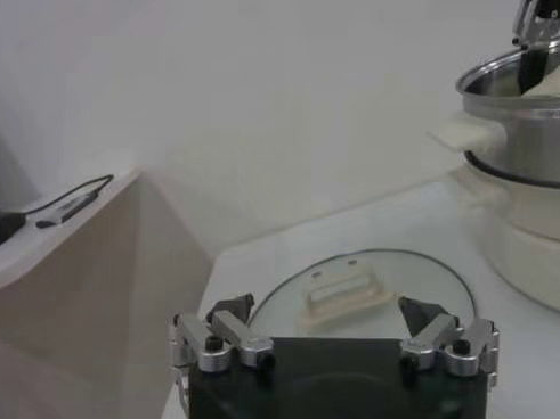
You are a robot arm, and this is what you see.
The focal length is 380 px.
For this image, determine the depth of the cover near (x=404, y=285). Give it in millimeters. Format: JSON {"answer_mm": 462}
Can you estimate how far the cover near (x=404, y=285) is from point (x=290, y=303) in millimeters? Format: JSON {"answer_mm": 155}
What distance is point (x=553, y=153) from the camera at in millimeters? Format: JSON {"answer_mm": 266}
